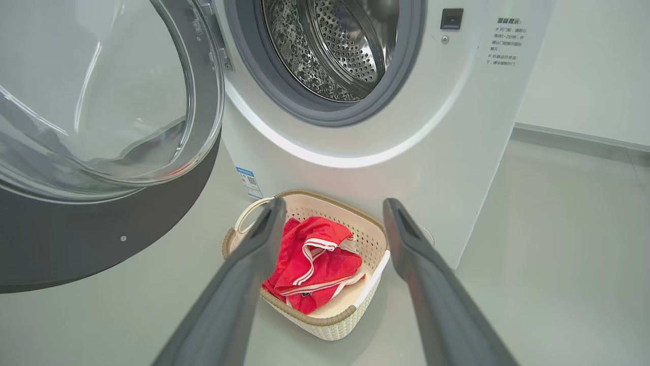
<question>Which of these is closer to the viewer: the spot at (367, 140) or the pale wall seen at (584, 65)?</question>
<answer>the spot at (367, 140)</answer>
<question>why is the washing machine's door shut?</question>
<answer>it isn't shut, the door is swung wide open.</answer>
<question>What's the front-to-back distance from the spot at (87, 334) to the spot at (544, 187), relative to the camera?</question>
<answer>~0.171 meters</answer>
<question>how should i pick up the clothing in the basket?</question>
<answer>pinch a loose fold near the top and lift it slowly so it doesn't snag on the basket.</answer>
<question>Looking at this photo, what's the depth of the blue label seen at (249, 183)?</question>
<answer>~0.653 meters</answer>
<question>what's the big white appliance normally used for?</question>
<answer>washing clothes</answer>
